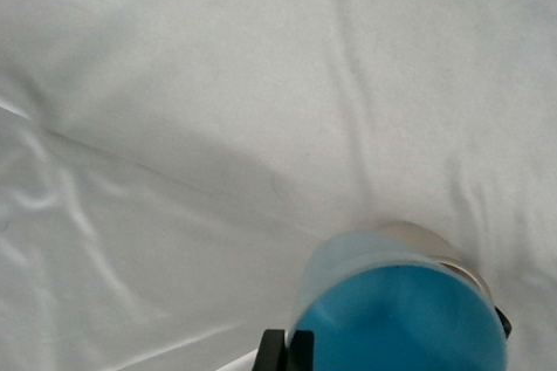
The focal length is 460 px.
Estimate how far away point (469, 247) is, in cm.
38.3
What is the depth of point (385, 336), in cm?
22.9
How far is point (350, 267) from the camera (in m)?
0.192
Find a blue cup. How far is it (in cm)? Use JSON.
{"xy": [399, 324], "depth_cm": 23.1}
